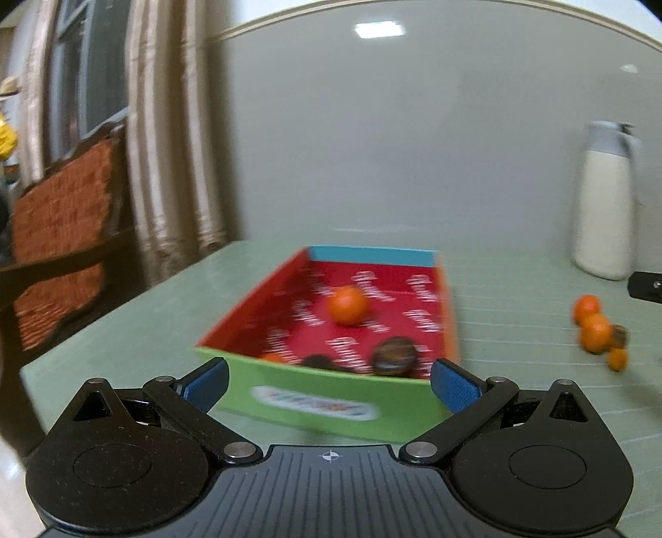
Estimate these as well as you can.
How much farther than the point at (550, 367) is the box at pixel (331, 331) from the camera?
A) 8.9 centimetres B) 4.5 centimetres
A
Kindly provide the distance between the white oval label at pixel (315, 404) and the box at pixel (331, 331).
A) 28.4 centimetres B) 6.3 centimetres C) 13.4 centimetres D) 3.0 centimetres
C
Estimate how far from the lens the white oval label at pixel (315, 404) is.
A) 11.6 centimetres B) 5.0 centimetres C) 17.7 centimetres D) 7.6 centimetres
C
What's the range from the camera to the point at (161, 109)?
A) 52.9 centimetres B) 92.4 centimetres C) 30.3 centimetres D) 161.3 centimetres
A
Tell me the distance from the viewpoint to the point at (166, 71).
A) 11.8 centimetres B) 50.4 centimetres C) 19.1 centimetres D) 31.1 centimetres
B
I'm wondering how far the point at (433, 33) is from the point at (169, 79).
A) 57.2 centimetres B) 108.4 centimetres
A
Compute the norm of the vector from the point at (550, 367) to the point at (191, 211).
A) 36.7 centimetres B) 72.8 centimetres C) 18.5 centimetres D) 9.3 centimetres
B
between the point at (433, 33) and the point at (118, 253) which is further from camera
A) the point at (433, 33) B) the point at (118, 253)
B
